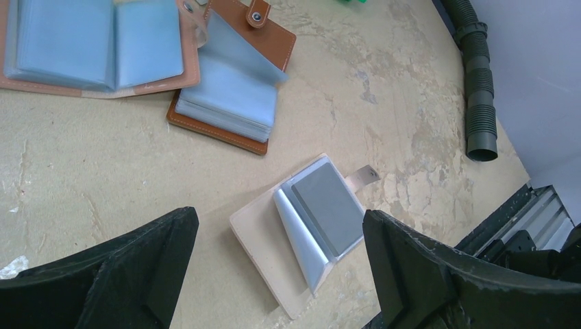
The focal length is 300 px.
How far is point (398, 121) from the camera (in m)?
0.453
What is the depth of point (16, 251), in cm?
20.1
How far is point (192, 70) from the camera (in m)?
0.268
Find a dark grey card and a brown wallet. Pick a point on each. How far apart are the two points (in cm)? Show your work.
Dark grey card: pixel (323, 195), depth ≈ 31.1 cm
Brown wallet: pixel (263, 33), depth ≈ 33.2 cm
Gap in the image plane ≈ 19.1 cm
Depth gap = 33.2 - 31.1 = 2.1 cm
Straight-line distance = √(gap in the image plane² + depth gap²) = √(19.1² + 2.1²) = 19.2 cm
